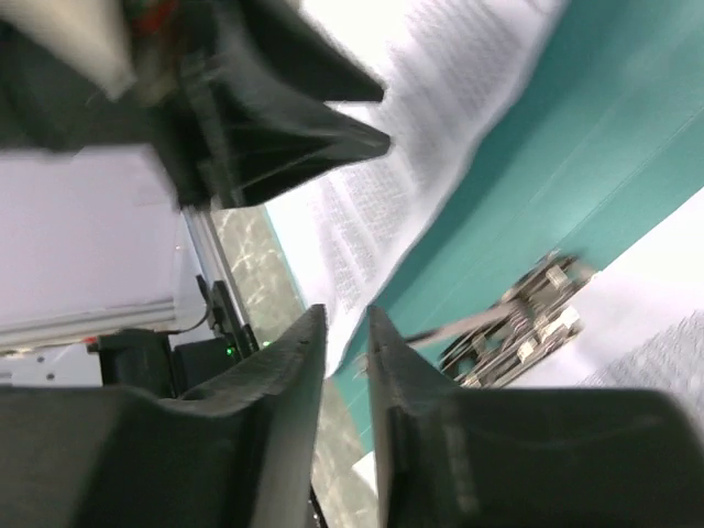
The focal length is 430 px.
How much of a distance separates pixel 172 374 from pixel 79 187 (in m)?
0.32

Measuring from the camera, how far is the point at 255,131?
0.17 metres

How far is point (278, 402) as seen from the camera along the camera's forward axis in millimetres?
69

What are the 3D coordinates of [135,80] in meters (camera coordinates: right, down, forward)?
(-0.059, -0.048, 0.113)

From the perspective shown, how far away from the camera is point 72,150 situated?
0.475 feet

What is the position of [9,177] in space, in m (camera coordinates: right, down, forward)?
(-0.430, -0.103, 0.523)

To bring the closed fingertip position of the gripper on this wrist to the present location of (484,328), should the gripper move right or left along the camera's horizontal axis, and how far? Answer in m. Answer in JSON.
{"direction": "right", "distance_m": 0.061}

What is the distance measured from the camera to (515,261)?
0.588ft

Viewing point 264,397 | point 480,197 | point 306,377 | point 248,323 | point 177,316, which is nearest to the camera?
point 264,397

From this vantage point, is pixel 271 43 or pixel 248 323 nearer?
pixel 271 43

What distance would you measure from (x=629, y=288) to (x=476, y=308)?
68mm

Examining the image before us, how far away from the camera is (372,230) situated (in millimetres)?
262

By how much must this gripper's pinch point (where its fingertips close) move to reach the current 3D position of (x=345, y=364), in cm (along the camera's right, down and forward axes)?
(-0.5, 5.3, 15.4)

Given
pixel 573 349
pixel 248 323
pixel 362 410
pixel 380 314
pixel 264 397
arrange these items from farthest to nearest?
pixel 248 323 > pixel 362 410 > pixel 573 349 > pixel 380 314 > pixel 264 397

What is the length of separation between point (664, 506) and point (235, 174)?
17.0 centimetres

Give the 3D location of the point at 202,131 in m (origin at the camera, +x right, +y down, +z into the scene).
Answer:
(-0.053, -0.044, 0.145)

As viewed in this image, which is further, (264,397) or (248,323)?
(248,323)

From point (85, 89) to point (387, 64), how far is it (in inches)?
6.16

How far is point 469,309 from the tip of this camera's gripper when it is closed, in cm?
7.8

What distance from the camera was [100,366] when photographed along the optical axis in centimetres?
38.2

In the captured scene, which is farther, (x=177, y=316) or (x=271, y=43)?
(x=177, y=316)

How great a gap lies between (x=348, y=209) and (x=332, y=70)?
109 millimetres

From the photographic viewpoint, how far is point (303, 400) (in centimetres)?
8.7

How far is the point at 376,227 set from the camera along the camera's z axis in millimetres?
257

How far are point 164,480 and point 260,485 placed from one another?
0.03 meters

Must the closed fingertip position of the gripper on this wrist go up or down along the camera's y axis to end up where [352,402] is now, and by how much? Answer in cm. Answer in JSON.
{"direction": "down", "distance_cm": 7.9}

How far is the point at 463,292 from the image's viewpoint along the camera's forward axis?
0.20 m
